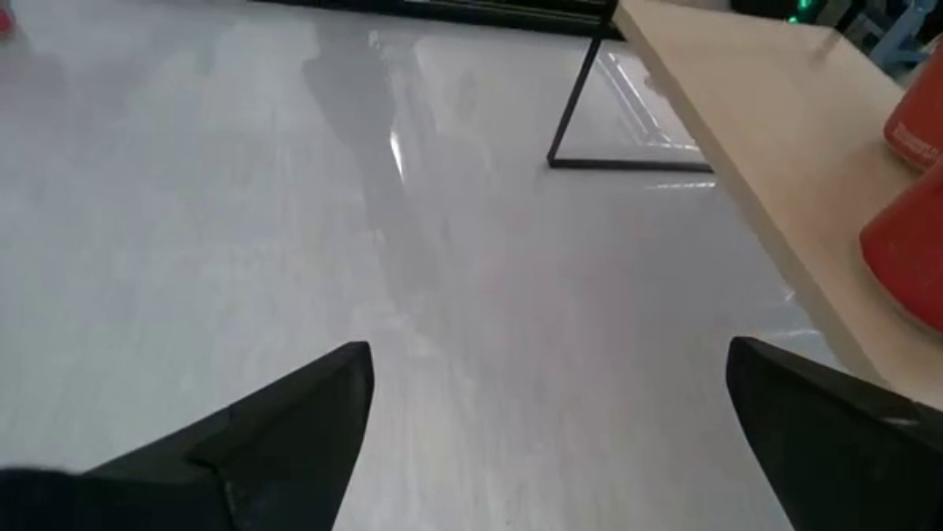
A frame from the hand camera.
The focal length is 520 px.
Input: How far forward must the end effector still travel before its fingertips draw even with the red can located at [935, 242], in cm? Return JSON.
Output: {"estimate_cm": 9}
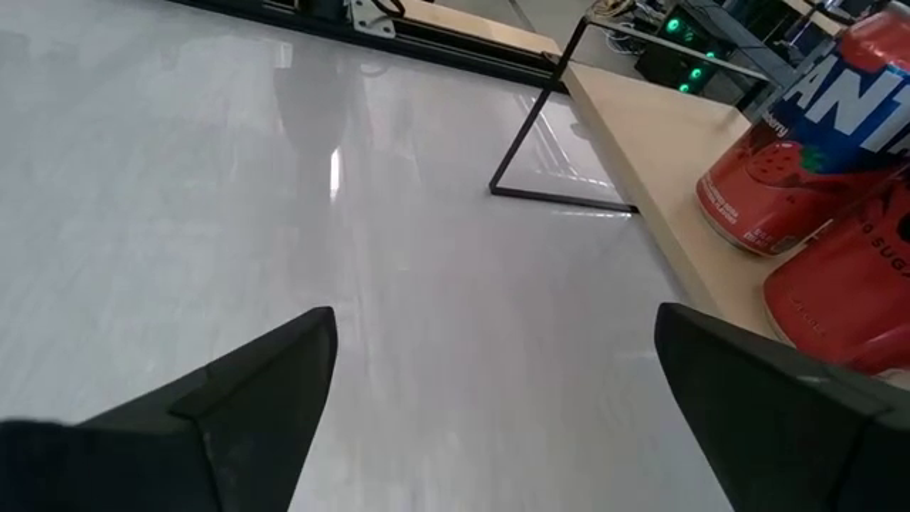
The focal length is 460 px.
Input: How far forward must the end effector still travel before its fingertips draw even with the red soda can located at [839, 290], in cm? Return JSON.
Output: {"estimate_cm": 9}
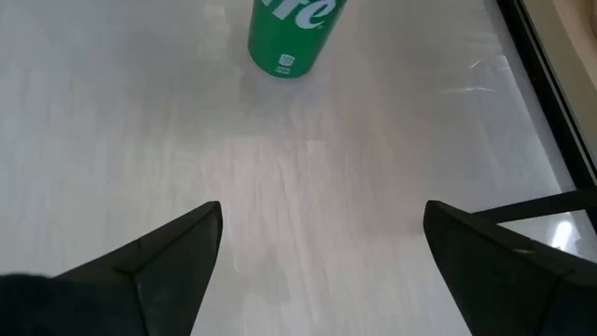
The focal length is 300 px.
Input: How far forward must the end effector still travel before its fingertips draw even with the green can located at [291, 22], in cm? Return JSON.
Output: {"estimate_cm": 14}
